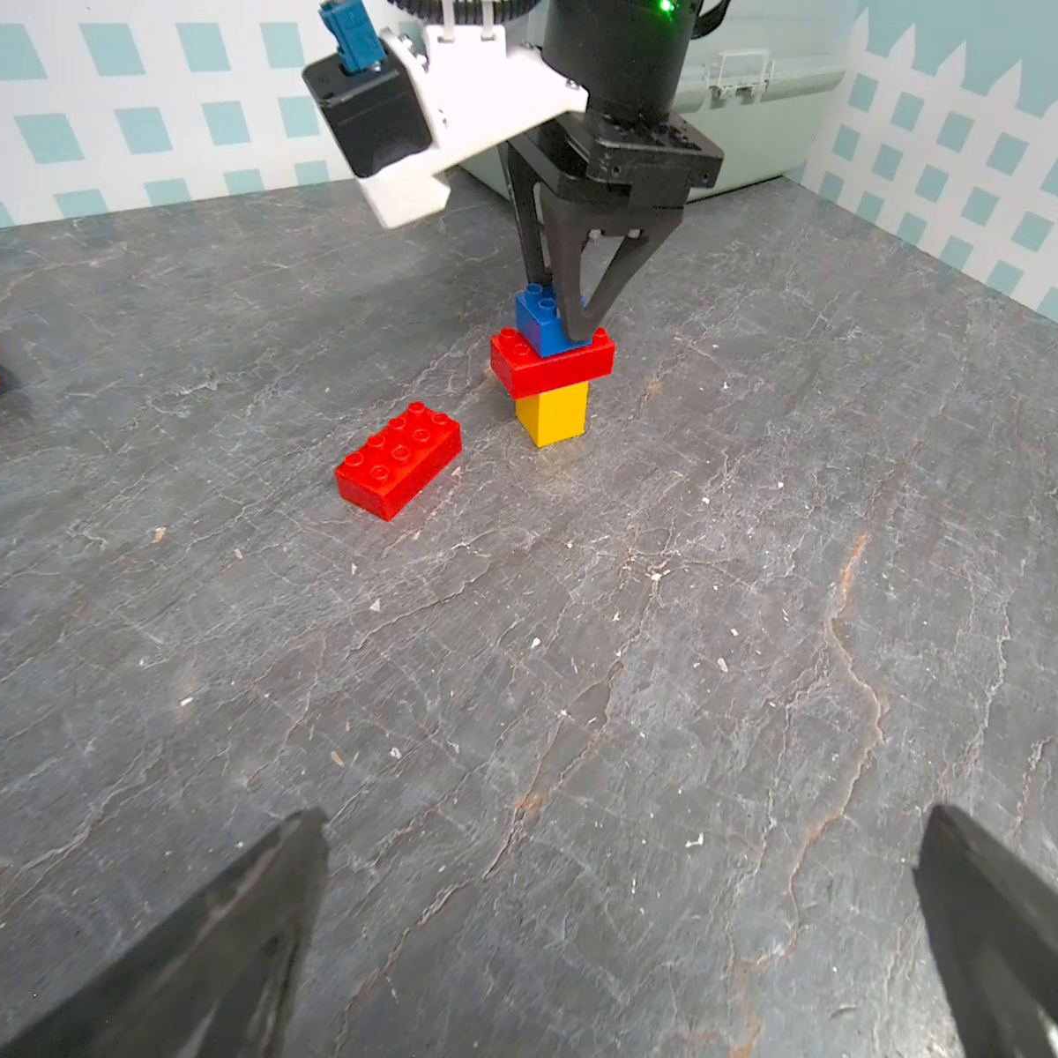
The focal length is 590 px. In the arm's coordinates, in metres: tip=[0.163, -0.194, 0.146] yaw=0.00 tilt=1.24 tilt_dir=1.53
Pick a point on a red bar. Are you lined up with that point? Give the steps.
Red bar: pixel (398, 460)
Spot straight below the gripper: (571, 989)
Error right in the picture ≈ -0.100 m
Error up in the picture ≈ 0.202 m
Picture right, in the arm's axes = (cos(yaw), sin(yaw)) = (cos(0.00), sin(0.00)) = (1.000, 0.000)
Picture up, in the arm's axes = (-sin(yaw), cos(yaw)) = (0.000, 1.000)
Move = error right · picture right + error up · picture up = -0.100 · (1.000, 0.000) + 0.202 · (0.000, 1.000) = (-0.100, 0.202) m
New position = tip + move = (0.163, -0.194) + (-0.100, 0.202) = (0.063, 0.008) m
Length of the move = √((-0.100)² + 0.202²) = 0.225 m
Lined up (within 0.02 m)? 0.225 ≥ 0.02, so no
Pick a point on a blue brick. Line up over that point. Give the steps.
Blue brick: pixel (540, 324)
Spot straight below the gripper: (571, 989)
Error right in the picture ≈ -0.032 m
Error up in the picture ≈ 0.248 m
Picture right, in the arm's axes = (cos(yaw), sin(yaw)) = (cos(0.00), sin(0.00)) = (1.000, 0.000)
Picture up, in the arm's axes = (-sin(yaw), cos(yaw)) = (0.000, 1.000)
Move = error right · picture right + error up · picture up = -0.032 · (1.000, 0.000) + 0.248 · (0.000, 1.000) = (-0.032, 0.248) m
New position = tip + move = (0.163, -0.194) + (-0.032, 0.248) = (0.131, 0.054) m
Length of the move = √((-0.032)² + 0.248²) = 0.250 m
Lined up before the move (within 0.02 m)? 0.250 ≥ 0.02, so no
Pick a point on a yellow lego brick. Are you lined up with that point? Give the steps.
Yellow lego brick: pixel (552, 413)
Spot straight below the gripper: (571, 989)
Error right in the picture ≈ -0.024 m
Error up in the picture ≈ 0.249 m
Picture right, in the arm's axes = (cos(yaw), sin(yaw)) = (cos(0.00), sin(0.00)) = (1.000, 0.000)
Picture up, in the arm's axes = (-sin(yaw), cos(yaw)) = (0.000, 1.000)
Move = error right · picture right + error up · picture up = -0.024 · (1.000, 0.000) + 0.249 · (0.000, 1.000) = (-0.024, 0.249) m
New position = tip + move = (0.163, -0.194) + (-0.024, 0.249) = (0.139, 0.055) m
Length of the move = √((-0.024)² + 0.249²) = 0.250 m
Lined up (within 0.02 m)? 0.250 ≥ 0.02, so no
